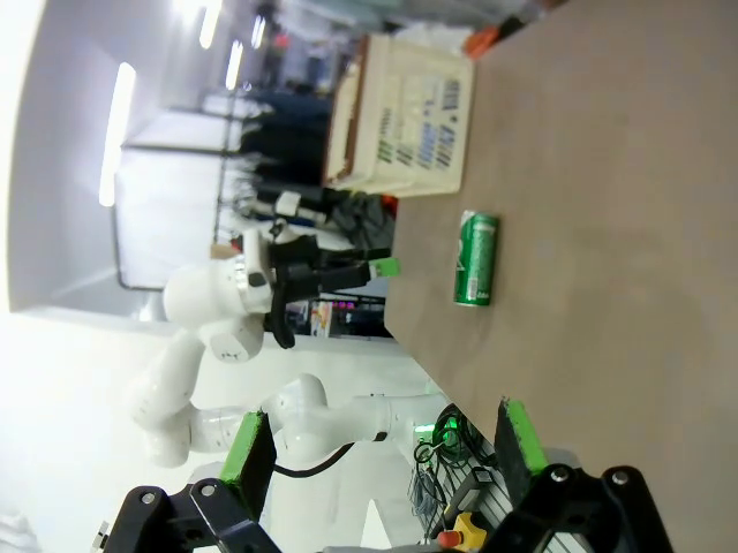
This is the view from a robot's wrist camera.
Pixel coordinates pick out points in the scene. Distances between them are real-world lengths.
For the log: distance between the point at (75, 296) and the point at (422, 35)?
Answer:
Approximately 216.5 centimetres.
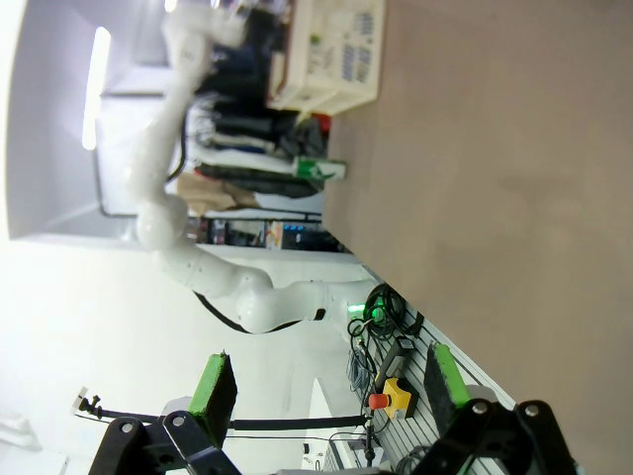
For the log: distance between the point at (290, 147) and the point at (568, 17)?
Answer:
Approximately 151.1 centimetres.
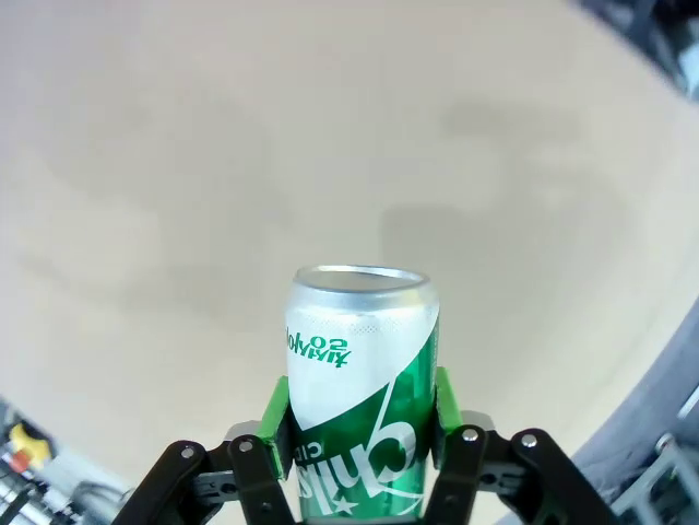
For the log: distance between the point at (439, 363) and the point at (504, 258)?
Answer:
Approximately 8.3 centimetres.
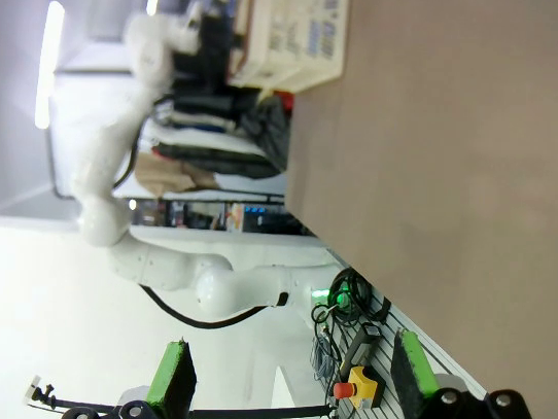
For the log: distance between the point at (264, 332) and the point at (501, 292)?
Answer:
Approximately 172.8 centimetres.
